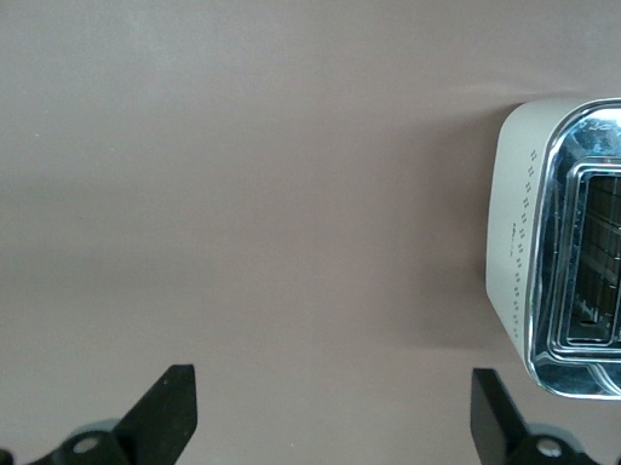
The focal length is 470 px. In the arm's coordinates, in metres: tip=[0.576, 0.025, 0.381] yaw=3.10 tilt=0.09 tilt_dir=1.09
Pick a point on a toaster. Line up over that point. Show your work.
Toaster: at (616, 200)
Where the gripper would land: (368, 194)
Gap right in the picture ~ 0.198 m
Gap up in the picture ~ 0.023 m
Picture right, in the arm's axes = (cos(yaw), sin(yaw)) = (cos(3.10), sin(3.10)) = (-0.999, 0.042)
Picture up, in the arm's axes = (-sin(yaw), cos(yaw)) = (-0.042, -0.999)
Move = gap right * picture right + gap up * picture up = 0.198 * (-0.999, 0.042) + 0.023 * (-0.042, -0.999) = (-0.199, -0.015) m
Target = tip + move = (0.576, 0.025) + (-0.199, -0.015) = (0.377, 0.010) m
Distance to move = sqrt((-0.199)**2 + (-0.015)**2) = 0.200 m
Lined up already (within 0.02 m)? 0.200 >= 0.02, so no
